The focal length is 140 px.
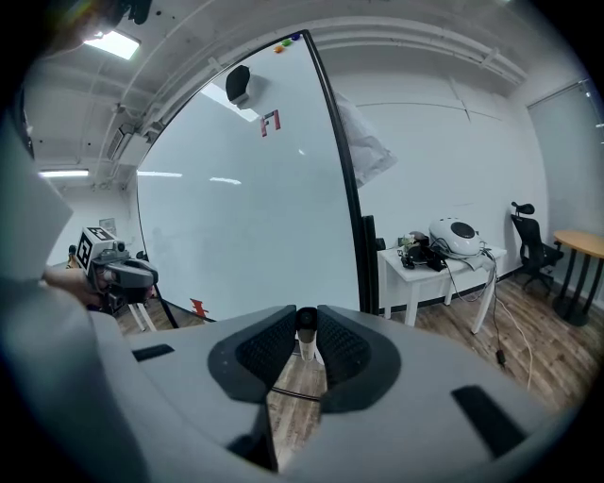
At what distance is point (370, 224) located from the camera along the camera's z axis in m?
0.245

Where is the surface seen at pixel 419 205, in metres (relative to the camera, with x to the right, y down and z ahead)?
(1.112, -0.322, 1.145)

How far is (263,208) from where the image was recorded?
0.316 m

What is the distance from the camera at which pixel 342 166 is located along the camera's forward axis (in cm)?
25.1

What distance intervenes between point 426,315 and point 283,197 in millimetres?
1793

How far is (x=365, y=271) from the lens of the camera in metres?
0.272

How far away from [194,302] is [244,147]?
0.639 meters

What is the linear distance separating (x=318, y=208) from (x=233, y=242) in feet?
0.807

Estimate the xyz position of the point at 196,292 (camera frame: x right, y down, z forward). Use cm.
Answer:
(-44.1, 22.4, 48.0)

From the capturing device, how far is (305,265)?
31.3cm

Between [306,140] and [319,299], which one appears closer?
[306,140]

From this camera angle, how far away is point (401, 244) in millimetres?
1209

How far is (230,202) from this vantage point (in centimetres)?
34.0

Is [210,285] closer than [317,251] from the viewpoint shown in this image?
No

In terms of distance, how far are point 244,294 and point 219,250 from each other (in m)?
0.152

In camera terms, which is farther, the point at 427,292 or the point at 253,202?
the point at 427,292

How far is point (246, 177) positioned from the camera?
0.314 metres

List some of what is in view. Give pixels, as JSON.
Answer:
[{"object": "marker", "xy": [304, 344]}]
